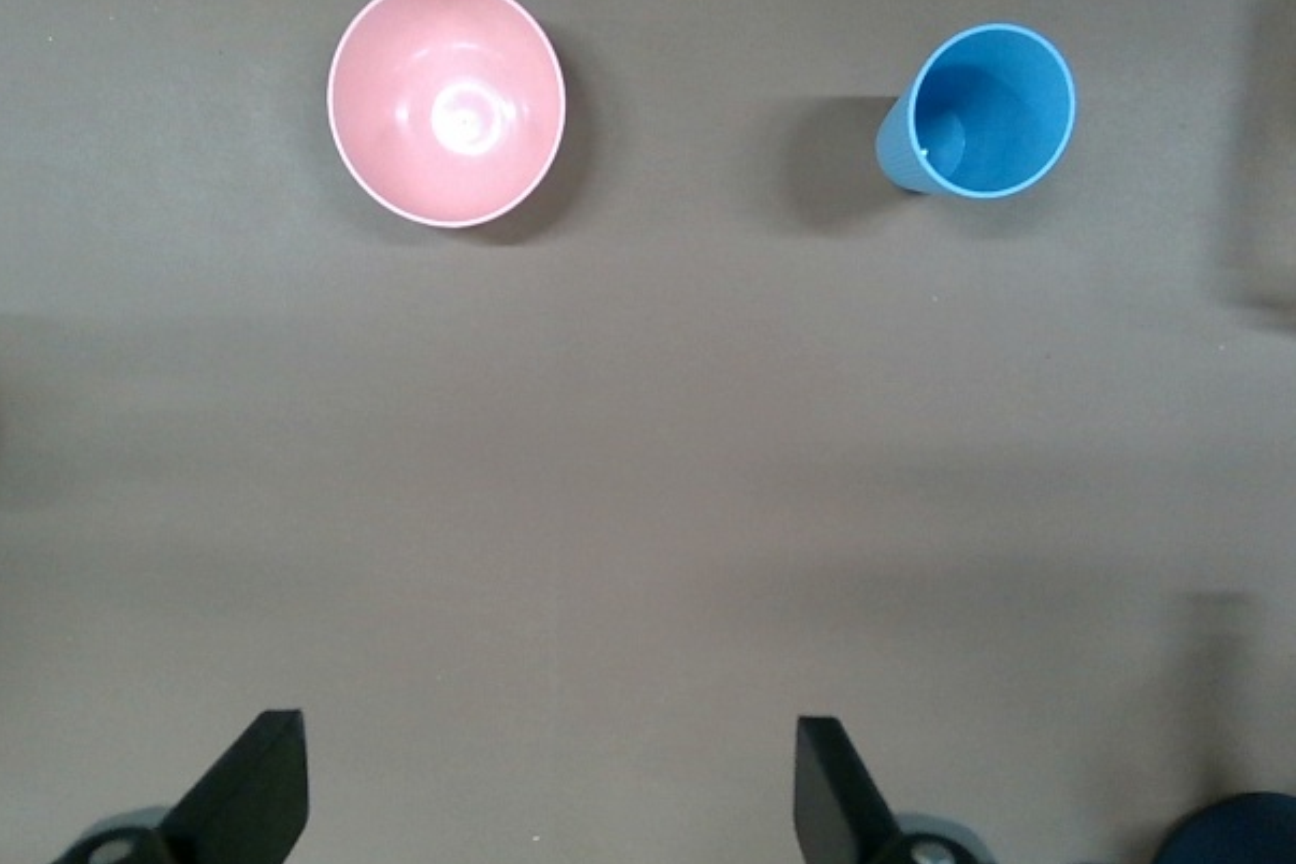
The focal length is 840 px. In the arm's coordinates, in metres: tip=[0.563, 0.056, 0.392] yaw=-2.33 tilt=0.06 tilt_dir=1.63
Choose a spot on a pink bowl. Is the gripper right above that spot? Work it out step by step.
Pink bowl: pixel (448, 84)
Where the gripper would land: (614, 428)
Offset right in the picture ≈ -0.098 m
Offset up in the picture ≈ 0.215 m
Picture right, in the arm's axes = (cos(yaw), sin(yaw)) = (cos(-2.33), sin(-2.33)) = (-0.688, -0.725)
Picture up, in the arm's axes = (-sin(yaw), cos(yaw)) = (0.725, -0.688)
Move = offset right · picture right + offset up · picture up = -0.098 · (-0.688, -0.725) + 0.215 · (0.725, -0.688) = (0.223, -0.077) m
Goal = tip + move = (0.563, 0.056) + (0.223, -0.077) = (0.786, -0.021) m
Distance to move = √(0.223² + (-0.077)²) = 0.236 m
Lined up (within 0.02 m)? 0.236 ≥ 0.02, so no
